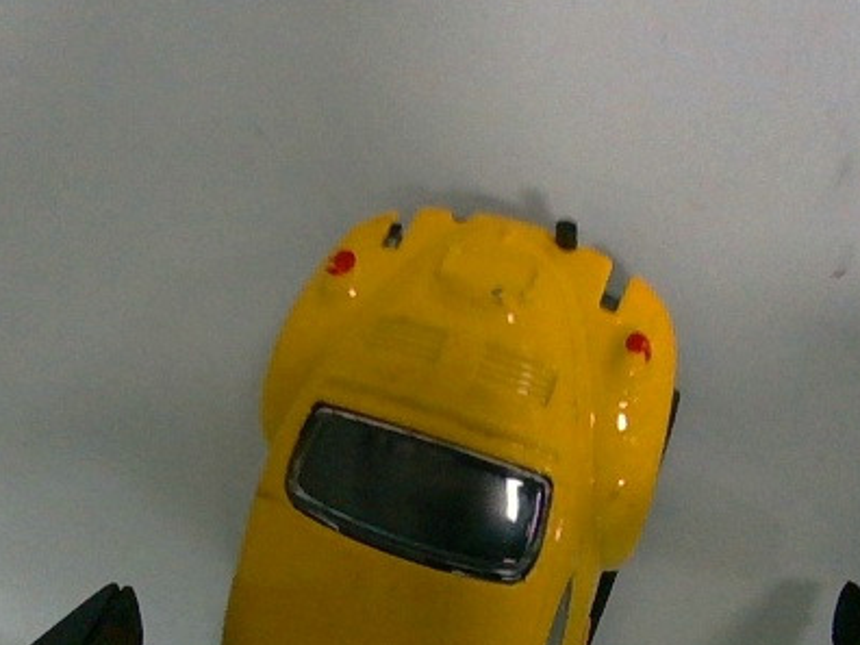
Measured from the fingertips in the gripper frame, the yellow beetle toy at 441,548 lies 0.2 inches left, 0.7 inches up and 0.6 inches back.
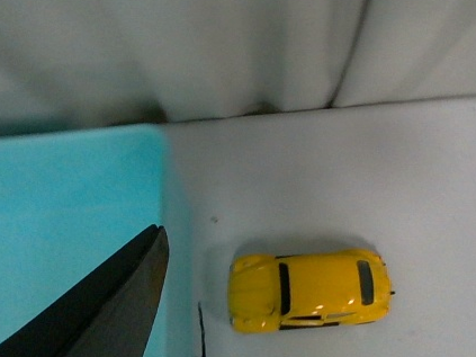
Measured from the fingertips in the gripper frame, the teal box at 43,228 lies 7.2 inches left, 5.4 inches down and 6.0 inches forward.
